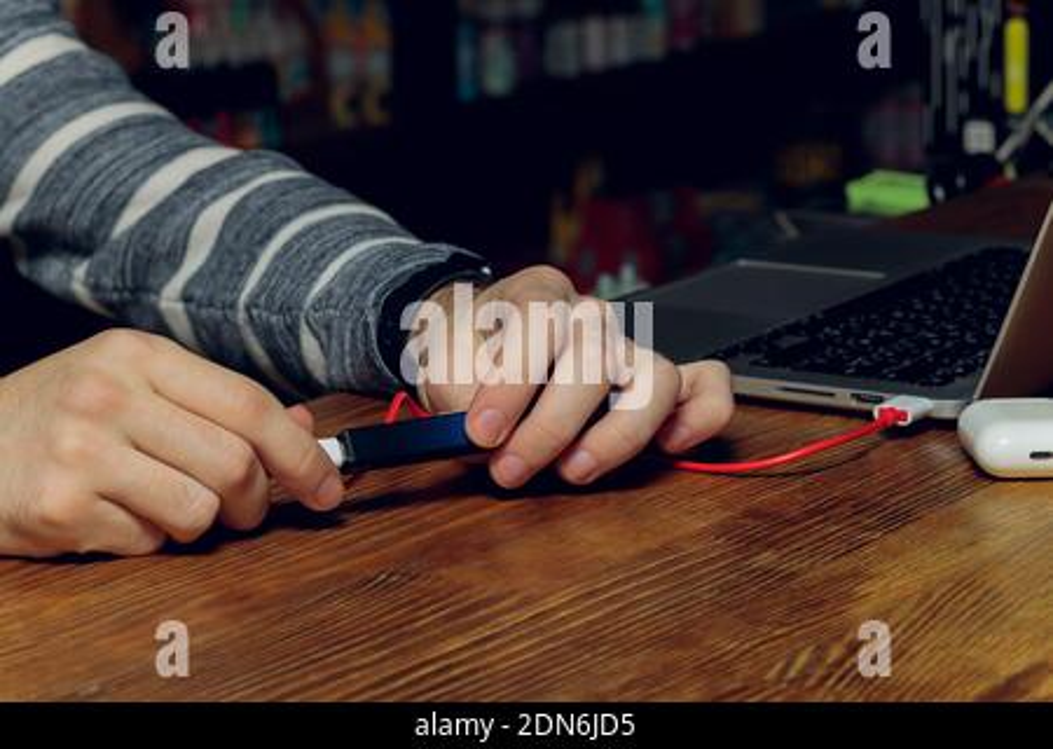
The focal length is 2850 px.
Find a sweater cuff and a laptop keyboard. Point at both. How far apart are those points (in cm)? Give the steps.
Sweater cuff: pixel (415, 296), depth ≈ 149.7 cm
Laptop keyboard: pixel (902, 326), depth ≈ 158.7 cm
Gap in the image plane ≈ 26.8 cm
Depth gap = 158.7 − 149.7 = 9.0 cm
Total distance = √(gap in the image plane² + depth gap²) = √(26.8² + 9.0²) = 28.3 cm
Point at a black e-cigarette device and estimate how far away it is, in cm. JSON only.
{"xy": [401, 443], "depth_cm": 133.7}
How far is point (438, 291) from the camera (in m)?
1.501
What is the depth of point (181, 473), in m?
1.267
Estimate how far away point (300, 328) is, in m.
1.562
